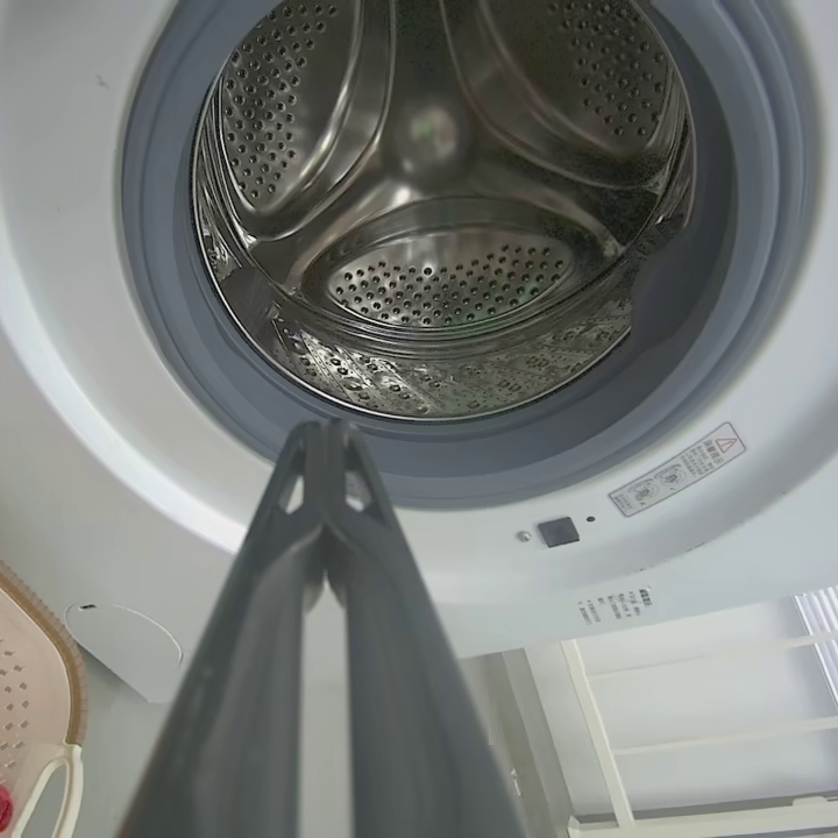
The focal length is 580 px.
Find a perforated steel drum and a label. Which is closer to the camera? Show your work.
Perforated steel drum: pixel (446, 147), depth ≈ 61.9 cm
Label: pixel (715, 452), depth ≈ 34.2 cm
Comparison: 34.2 < 61.9
Closer: label
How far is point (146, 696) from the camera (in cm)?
59.1
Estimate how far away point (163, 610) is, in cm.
49.2
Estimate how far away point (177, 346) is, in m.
0.36
